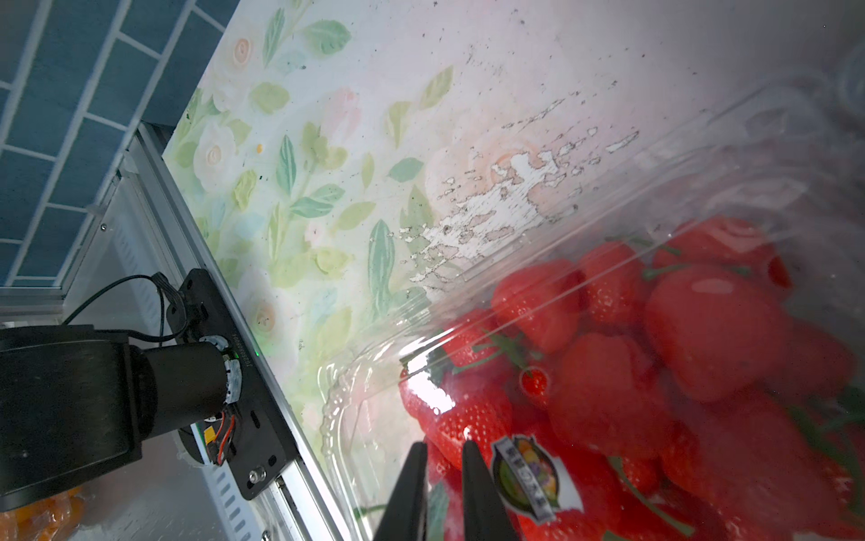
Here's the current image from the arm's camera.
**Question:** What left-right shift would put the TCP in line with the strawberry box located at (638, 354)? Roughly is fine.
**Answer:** right: 7 cm

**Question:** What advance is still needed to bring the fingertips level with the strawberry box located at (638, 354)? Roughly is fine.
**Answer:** 3 cm

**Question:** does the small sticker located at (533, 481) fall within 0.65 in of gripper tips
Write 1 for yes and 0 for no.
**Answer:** 0

